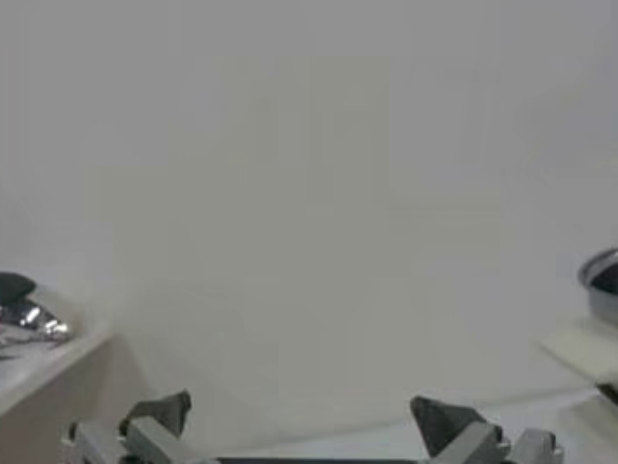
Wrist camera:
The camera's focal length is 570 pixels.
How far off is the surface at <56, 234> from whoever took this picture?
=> around 735 mm
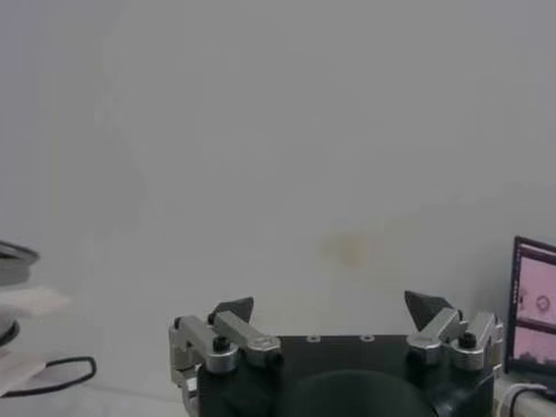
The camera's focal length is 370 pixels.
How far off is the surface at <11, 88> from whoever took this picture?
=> around 691 mm
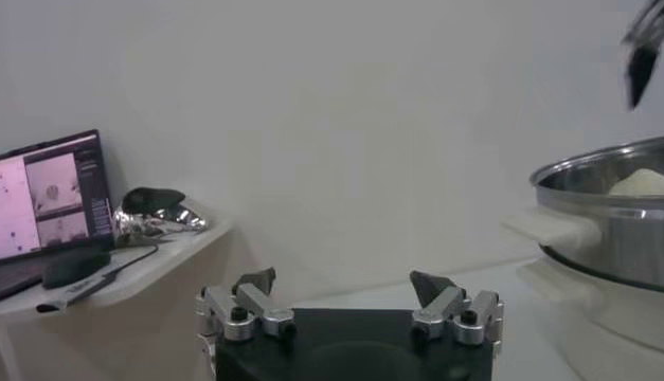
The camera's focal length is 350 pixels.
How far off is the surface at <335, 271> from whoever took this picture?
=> around 740 mm
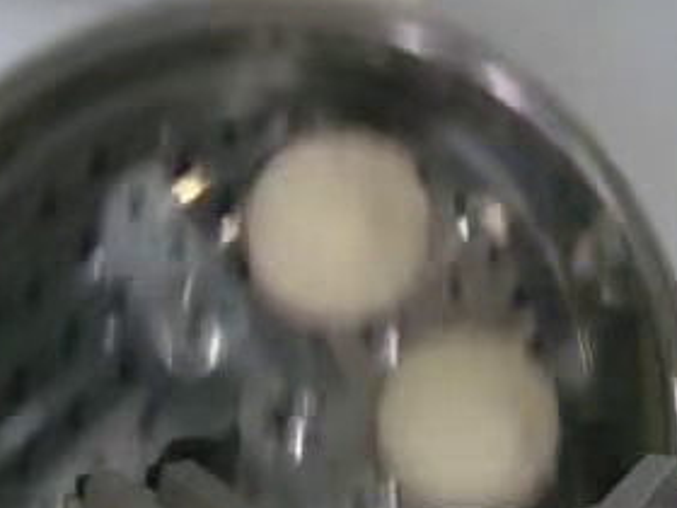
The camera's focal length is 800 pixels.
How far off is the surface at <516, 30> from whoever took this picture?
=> around 529 mm
